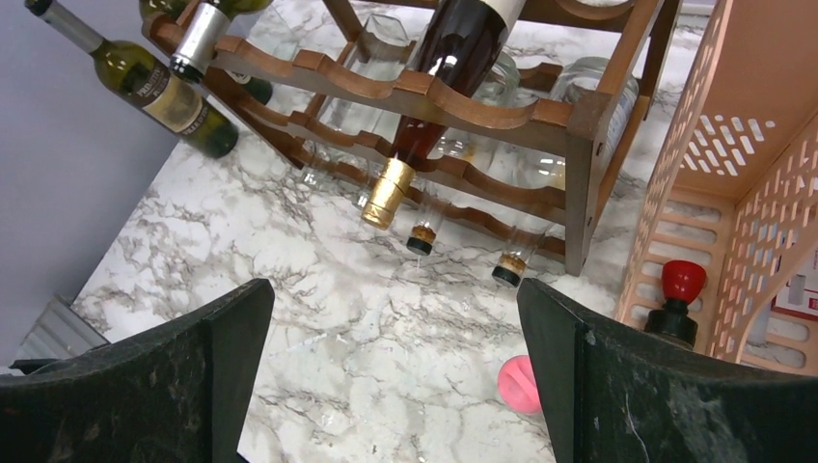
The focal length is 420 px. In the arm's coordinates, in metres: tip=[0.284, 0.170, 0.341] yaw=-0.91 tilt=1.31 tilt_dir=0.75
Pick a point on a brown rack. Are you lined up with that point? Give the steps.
Brown rack: pixel (555, 127)
Where the gripper would land if lowered straight down: (508, 376)
Offset right in the image: about 0.067 m
Offset up in the image: about 0.102 m
Image right, in the arm's axes = (cos(yaw), sin(yaw)) = (cos(-0.91), sin(-0.91)) = (0.614, -0.790)
Image up, in the arm's axes = (-sin(yaw), cos(yaw)) = (0.790, 0.614)
Move = offset right * image right + offset up * image up = 0.067 * (0.614, -0.790) + 0.102 * (0.790, 0.614) = (0.122, 0.010) m
Goal = tip + move = (0.284, 0.170) + (0.122, 0.010) = (0.406, 0.180) m
Distance to move = sqrt(0.122^2 + 0.010^2) = 0.122 m
Lined up (within 0.02 m)? 0.122 >= 0.02, so no
